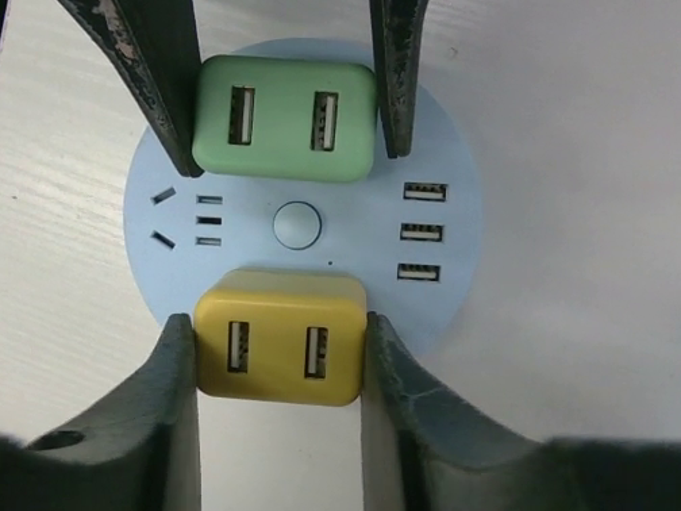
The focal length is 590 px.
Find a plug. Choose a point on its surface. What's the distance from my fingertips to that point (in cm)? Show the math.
Where the fingertips would meet: at (287, 324), depth ≈ 15.0 cm
Plug: at (287, 111), depth ≈ 12.3 cm
Ahead = object depth - fingertip depth = 12.3 - 15.0 = -2.7 cm
Right of the fingertips ≈ 0.0 cm
Down from the fingertips ≈ -4.8 cm
Distance = √(ahead² + right² + down²) = √((-2.7)² + 0.0² + (-4.8)²) = 5.5 cm
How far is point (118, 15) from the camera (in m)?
0.10
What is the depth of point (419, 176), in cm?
17.1
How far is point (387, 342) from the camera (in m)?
0.12
